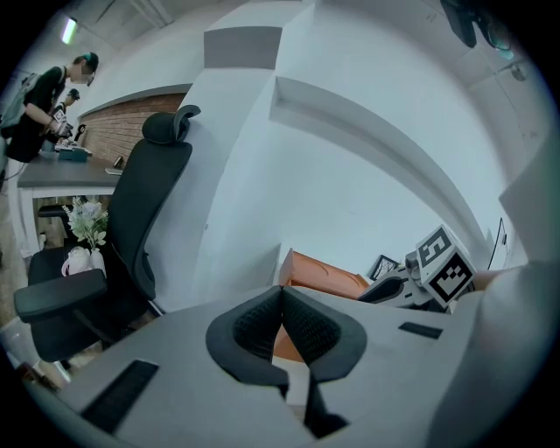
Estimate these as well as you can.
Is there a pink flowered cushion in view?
no
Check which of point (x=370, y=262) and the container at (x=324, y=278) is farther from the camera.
Point (x=370, y=262) sits farther back.
